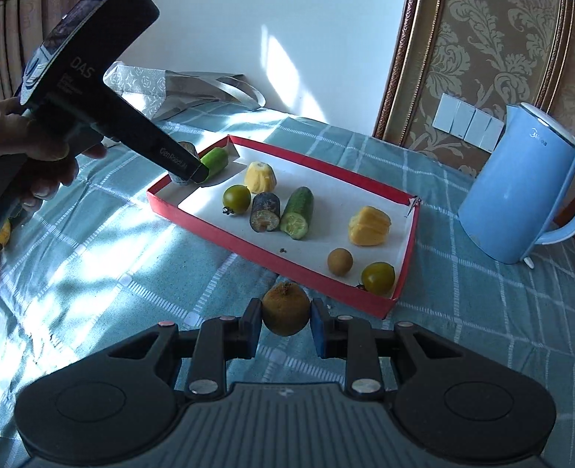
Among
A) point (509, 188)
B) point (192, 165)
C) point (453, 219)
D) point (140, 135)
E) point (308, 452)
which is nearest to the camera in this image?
point (308, 452)

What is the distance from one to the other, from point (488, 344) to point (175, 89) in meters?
0.866

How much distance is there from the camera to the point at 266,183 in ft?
1.148

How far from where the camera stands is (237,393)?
0.054 m

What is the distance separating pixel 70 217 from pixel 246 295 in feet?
0.952

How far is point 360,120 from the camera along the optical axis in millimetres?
700

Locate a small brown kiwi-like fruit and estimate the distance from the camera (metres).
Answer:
(285,309), 0.129 metres

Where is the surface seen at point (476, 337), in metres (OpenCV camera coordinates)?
(0.219, 0.118, 0.249)

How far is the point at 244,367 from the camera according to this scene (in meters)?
0.217

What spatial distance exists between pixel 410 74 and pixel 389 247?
0.428 m

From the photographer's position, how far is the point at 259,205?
31.1cm

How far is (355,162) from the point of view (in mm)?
472

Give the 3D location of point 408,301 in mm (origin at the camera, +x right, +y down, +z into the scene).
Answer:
(133, 74, 280)

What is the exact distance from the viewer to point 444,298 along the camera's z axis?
0.286 meters

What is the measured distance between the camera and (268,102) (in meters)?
0.774

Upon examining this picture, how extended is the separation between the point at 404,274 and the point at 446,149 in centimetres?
48.4

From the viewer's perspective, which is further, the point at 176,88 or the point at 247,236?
the point at 176,88

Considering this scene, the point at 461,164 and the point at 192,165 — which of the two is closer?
the point at 192,165
